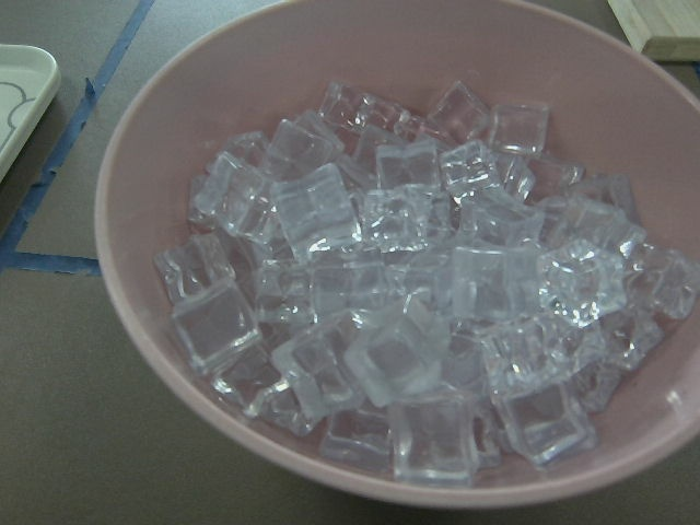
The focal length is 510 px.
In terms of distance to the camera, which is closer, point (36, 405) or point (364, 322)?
point (364, 322)

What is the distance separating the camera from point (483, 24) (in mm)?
220

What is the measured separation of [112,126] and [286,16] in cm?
15.3

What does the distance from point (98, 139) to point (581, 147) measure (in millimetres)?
259

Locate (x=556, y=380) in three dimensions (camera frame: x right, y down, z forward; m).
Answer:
(0.062, 0.034, 0.153)

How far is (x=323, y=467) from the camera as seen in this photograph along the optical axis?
108 millimetres

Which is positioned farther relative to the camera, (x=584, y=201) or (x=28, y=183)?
(x=28, y=183)

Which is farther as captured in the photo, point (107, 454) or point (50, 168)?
point (50, 168)

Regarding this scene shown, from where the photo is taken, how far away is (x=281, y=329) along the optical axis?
0.537 ft

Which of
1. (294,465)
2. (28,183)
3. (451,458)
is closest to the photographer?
(294,465)

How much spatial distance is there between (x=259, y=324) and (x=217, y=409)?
0.168 ft

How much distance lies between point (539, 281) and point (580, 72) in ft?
0.334

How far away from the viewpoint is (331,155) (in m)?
0.194

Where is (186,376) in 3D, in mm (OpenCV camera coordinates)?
(-40, 27, 123)

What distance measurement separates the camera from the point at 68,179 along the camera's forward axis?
0.279m

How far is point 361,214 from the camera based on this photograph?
175mm

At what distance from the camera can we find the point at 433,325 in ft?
0.515

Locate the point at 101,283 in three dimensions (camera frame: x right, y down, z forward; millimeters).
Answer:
(-119, 9, 243)

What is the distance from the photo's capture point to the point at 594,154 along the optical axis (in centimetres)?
21.5

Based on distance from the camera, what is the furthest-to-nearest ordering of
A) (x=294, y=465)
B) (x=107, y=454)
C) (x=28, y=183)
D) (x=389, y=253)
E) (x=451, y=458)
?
(x=28, y=183)
(x=107, y=454)
(x=389, y=253)
(x=451, y=458)
(x=294, y=465)

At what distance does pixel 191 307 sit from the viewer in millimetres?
158

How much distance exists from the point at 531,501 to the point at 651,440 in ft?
0.126
